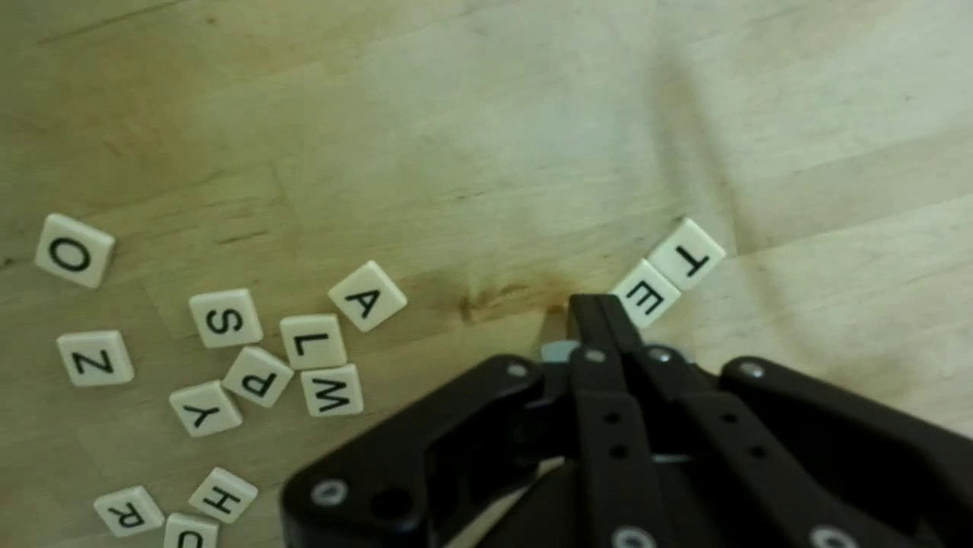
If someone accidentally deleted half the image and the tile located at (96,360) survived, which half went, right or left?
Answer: right
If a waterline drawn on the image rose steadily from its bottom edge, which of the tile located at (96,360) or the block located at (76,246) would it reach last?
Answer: the block
